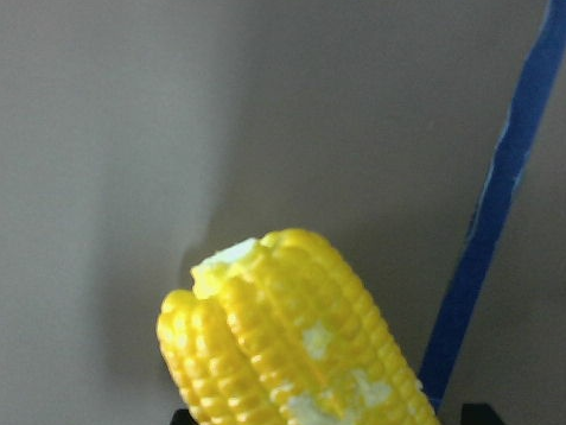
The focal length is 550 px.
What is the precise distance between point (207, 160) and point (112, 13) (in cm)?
4.6

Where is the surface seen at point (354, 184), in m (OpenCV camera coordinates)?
(0.021, -0.008, 0.160)

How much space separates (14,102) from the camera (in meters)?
0.15

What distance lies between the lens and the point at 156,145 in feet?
0.51

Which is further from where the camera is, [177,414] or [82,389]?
[82,389]

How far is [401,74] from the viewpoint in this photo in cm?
15.5

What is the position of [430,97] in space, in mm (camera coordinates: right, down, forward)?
(42, -32, 157)

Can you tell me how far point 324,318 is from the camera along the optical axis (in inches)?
4.84

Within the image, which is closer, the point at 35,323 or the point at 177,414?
the point at 177,414

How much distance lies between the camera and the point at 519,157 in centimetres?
16.0

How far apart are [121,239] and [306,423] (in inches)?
2.98

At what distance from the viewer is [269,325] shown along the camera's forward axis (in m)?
0.12

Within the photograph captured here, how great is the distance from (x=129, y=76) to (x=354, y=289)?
0.08 meters

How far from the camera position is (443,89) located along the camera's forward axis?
156 millimetres

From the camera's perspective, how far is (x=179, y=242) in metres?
0.16

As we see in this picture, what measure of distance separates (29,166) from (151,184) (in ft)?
0.11

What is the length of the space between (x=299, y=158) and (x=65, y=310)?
0.08 meters

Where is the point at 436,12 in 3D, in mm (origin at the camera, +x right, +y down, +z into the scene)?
(42, -55, 153)

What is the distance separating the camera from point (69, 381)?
16.6cm

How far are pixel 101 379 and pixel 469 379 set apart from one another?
114 millimetres
